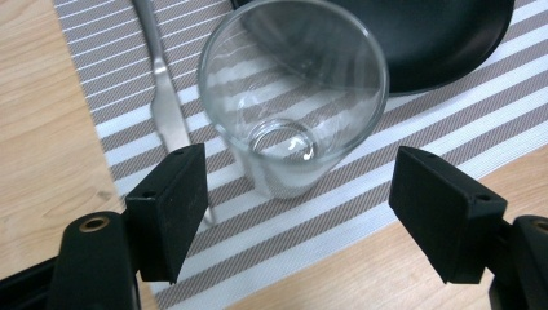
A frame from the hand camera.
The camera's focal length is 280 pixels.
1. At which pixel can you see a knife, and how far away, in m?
column 163, row 106, 0.202m
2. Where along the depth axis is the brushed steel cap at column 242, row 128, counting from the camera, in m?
Brushed steel cap not found.
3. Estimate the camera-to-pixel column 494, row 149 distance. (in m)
About 0.197m.
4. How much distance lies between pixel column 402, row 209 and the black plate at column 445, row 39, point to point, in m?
About 0.173m.
